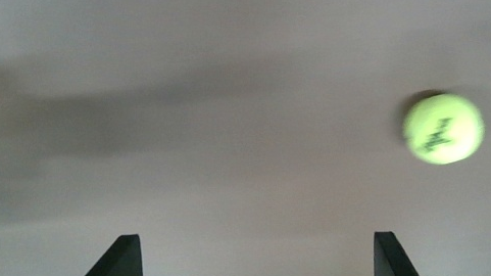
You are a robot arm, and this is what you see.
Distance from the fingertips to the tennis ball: 0.26 meters.
